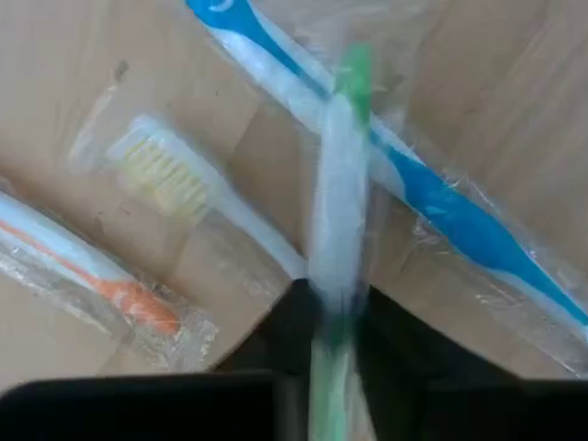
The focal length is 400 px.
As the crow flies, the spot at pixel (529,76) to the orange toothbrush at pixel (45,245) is 14.6 cm.
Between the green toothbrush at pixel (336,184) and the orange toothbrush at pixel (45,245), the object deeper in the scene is the orange toothbrush.
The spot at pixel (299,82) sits 9.4 cm from the camera.
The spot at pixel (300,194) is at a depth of 10.5 cm.
